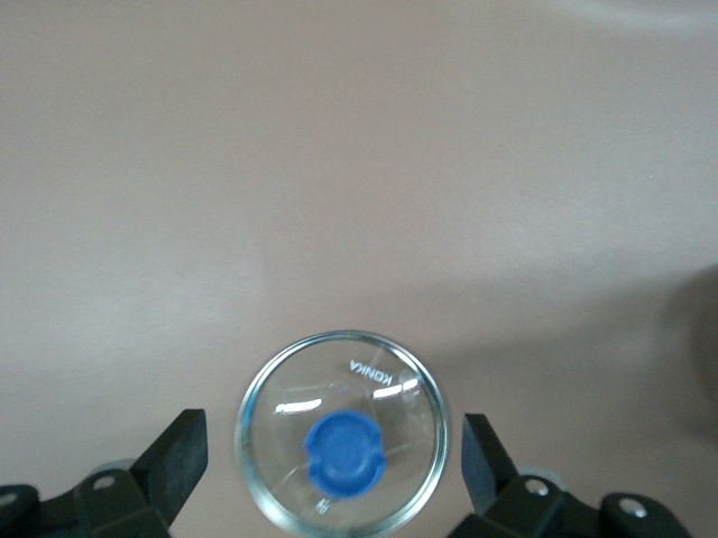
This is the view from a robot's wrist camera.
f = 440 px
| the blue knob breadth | 5 centimeters |
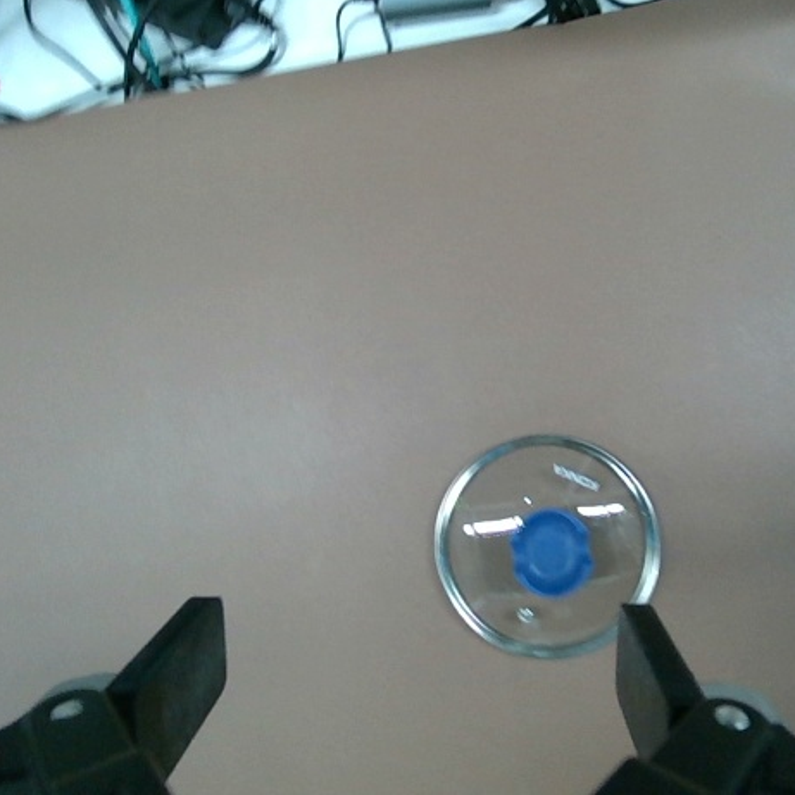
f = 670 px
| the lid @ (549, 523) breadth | 17 centimeters |
